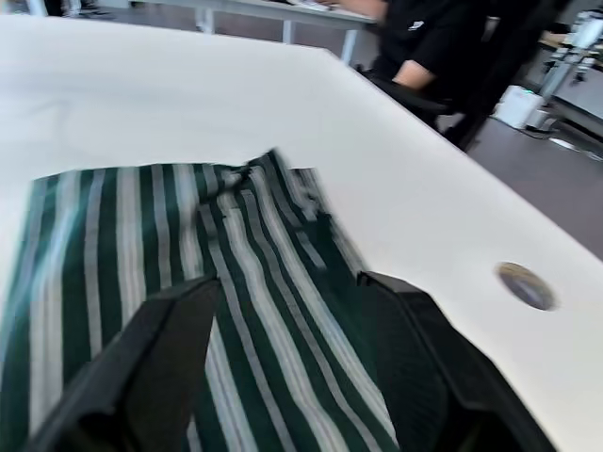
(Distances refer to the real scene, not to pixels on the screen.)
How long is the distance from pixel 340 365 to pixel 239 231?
0.416 feet

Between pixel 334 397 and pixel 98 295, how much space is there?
0.502 feet

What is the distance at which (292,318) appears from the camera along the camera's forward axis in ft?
0.63

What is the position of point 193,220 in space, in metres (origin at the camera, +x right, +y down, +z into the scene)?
(-0.084, -0.019, 0.227)

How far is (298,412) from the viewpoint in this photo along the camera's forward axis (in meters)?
0.15

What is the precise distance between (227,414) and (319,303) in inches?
3.46

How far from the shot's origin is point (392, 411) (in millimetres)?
74

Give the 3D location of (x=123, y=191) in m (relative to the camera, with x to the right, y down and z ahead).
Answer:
(-0.142, -0.042, 0.231)

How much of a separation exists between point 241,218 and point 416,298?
0.627ft

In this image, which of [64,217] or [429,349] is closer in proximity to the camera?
[429,349]

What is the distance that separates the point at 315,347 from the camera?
0.593 feet

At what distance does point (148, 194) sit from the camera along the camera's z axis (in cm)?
23.5

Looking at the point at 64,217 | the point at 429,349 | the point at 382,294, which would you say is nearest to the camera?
the point at 429,349

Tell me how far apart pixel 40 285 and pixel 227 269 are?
0.359 feet

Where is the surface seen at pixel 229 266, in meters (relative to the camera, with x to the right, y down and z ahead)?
(-0.052, 0.017, 0.209)

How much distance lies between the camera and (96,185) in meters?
0.23

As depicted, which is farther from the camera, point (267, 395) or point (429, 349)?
point (267, 395)

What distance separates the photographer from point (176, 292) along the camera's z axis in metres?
0.08

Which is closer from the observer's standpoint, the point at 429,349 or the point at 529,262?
the point at 429,349

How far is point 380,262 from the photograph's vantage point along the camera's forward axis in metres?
0.25

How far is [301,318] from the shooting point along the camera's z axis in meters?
0.19

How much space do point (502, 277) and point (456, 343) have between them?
0.874ft

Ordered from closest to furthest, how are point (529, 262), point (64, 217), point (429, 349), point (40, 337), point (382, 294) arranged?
point (429, 349), point (382, 294), point (40, 337), point (64, 217), point (529, 262)
